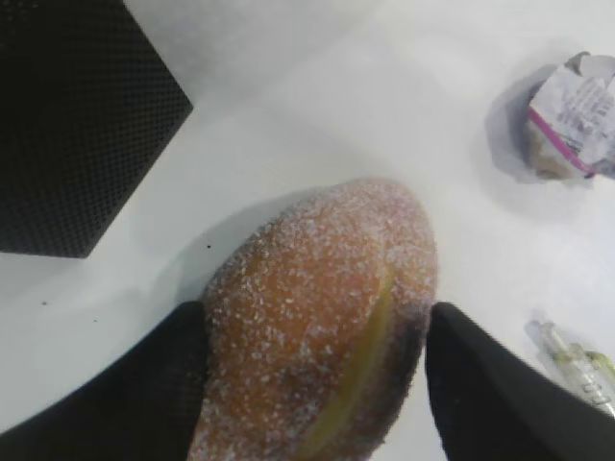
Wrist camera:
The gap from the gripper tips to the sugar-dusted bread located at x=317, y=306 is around 18 mm.
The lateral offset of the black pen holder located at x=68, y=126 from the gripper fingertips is 65 mm to the left.
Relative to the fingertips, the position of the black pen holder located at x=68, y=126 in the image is higher.
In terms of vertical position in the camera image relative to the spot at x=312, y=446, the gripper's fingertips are further up.
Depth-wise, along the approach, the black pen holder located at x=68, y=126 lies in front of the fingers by 23 mm.
